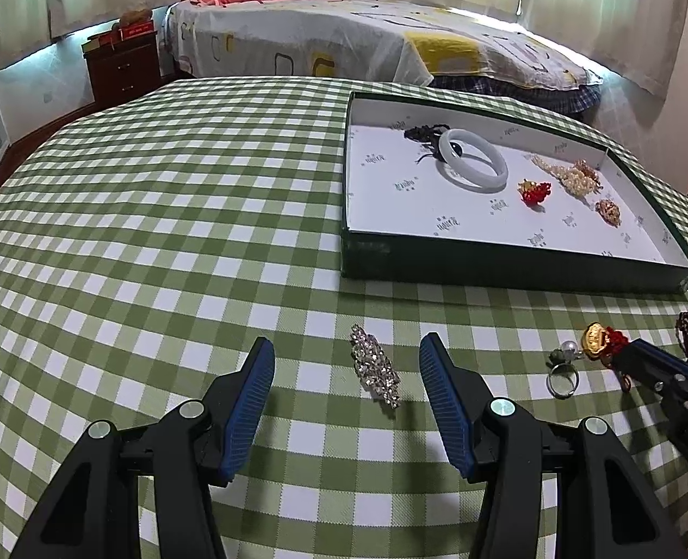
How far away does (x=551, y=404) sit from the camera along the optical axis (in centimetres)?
13.8

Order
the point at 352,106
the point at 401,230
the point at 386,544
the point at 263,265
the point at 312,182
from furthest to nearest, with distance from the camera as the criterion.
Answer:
the point at 352,106
the point at 312,182
the point at 401,230
the point at 263,265
the point at 386,544

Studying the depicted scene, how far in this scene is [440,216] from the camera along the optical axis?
0.729ft

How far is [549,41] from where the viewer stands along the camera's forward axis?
1135 mm

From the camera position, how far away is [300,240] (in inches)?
7.92

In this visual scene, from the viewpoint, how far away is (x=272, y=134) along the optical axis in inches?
11.49

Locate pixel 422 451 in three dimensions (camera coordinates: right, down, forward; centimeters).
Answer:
(3.3, 7.3, 12.6)

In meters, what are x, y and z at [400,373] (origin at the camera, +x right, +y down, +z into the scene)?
(0.026, 0.044, 0.150)

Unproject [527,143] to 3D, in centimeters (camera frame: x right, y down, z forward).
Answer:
(20.6, -14.9, 31.1)

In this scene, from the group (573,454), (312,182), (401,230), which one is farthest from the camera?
(312,182)

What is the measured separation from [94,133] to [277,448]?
0.43m

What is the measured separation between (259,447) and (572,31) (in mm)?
1917

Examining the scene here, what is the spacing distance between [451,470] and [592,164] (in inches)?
15.67

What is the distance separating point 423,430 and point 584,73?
5.502 feet

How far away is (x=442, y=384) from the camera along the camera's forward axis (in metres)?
0.09

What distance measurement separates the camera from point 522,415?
72 millimetres

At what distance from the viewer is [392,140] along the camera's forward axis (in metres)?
0.29

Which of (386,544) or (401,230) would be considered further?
(401,230)

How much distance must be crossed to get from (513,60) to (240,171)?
830 mm

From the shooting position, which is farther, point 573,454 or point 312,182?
point 312,182

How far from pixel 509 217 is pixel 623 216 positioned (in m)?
0.17

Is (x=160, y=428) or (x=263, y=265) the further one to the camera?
(x=263, y=265)

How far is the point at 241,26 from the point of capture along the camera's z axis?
0.83 m
